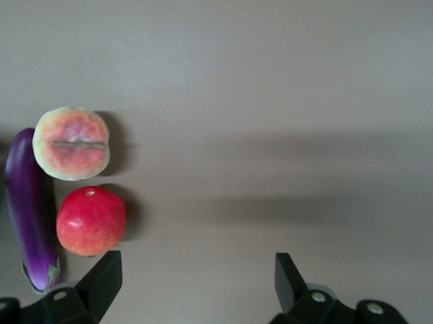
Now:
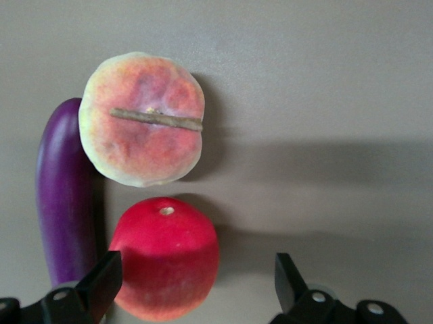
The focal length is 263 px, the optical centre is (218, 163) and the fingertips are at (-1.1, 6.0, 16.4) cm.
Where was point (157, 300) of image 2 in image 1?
[85, 240]
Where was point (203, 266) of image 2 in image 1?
[112, 222]
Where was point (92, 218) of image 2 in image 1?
[45, 203]
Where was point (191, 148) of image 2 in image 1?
[99, 158]
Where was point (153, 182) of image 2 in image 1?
[79, 178]
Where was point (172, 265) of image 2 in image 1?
[92, 221]
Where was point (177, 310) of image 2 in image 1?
[98, 246]
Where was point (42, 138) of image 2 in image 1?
[9, 153]
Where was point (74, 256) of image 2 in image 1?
[35, 228]
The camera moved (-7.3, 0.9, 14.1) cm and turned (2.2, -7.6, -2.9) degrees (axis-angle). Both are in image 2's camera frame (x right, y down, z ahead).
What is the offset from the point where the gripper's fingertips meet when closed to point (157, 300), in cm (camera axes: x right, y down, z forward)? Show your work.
Same point in image 1: (85, 240)
Lens distortion: small
Corrected for the turn = (85, 240) rotated by (-2.2, 7.6, 2.9) degrees = (121, 241)
Shift in y = 241 - 300 = -59 px
Pixels from centre = 241 - 163 = 78 px
Depth = (focal length * move down - pixels from centre * move ahead) / shift = (263 * 0.9 - 78 * 14.1) / (-59) = (236.7 - 1099.8) / (-59) = -863.1 / (-59) = 14.6 cm
Right of the camera = (x - centre x) * depth / focal length = (157 - 218) * 14.6 / 263 = -3.4 cm
Down from the camera = (y - centre y) * depth / focal length = (300 - 163) * 14.6 / 263 = 7.6 cm
From the fingertips = (right, down, depth) - fingertips = (-3.4, 7.6, 14.6) - (-1.1, 6.0, 16.4) = (-2.3, 1.6, -1.8) cm
Between the fingers? maybe
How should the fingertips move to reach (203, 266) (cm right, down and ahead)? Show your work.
Same point in image 1: (112, 222)
Lens distortion: small
Corrected for the turn = (112, 222) rotated by (-2.2, 7.6, 2.9) degrees = (147, 225)
Shift in x = 147 - 203 = -56 px
Pixels from centre = 147 - 218 = -71 px
Depth = (focal length * move right - pixels from centre * move ahead) / shift = (263 * (-7.3) - (-71) * 14.1) / (-56) = (-1919.9 - (-1001.1)) / (-56) = -918.8 / (-56) = 16.4 cm
Right of the camera = (x - centre x) * depth / focal length = (203 - 218) * 16.4 / 263 = -0.9 cm
Down from the camera = (y - centre y) * depth / focal length = (266 - 163) * 16.4 / 263 = 6.4 cm
From the fingertips = (right, down, depth) - fingertips = (-0.9, 6.4, 16.4) - (-1.1, 6.0, 16.4) = (0.2, 0.4, 0.0) cm
Between the fingers? yes
